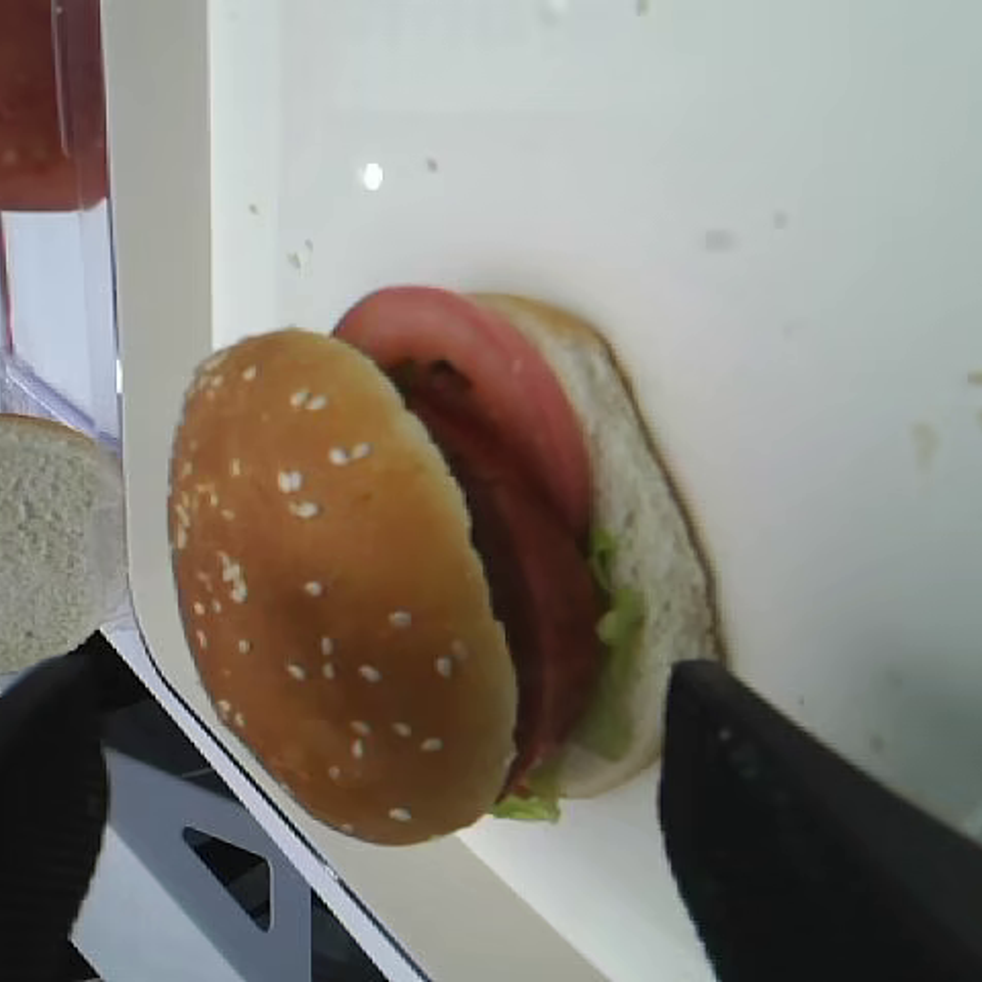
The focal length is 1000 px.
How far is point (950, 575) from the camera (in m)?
0.13
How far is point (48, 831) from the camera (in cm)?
10.2
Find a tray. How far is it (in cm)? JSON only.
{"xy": [780, 193], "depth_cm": 13.4}
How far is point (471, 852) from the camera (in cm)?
22.3
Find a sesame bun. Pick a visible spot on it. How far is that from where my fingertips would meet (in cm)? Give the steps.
Where the fingertips would meet: at (382, 736), depth ≈ 11.9 cm
Sesame bun: at (348, 643), depth ≈ 13.6 cm
Ahead = object depth - fingertip depth = 13.6 - 11.9 = 1.7 cm
Right of the fingertips ≈ -0.5 cm
Down from the fingertips ≈ -0.8 cm
Distance = √(ahead² + right² + down²) = √(1.7² + (-0.5)² + (-0.8)²) = 1.9 cm
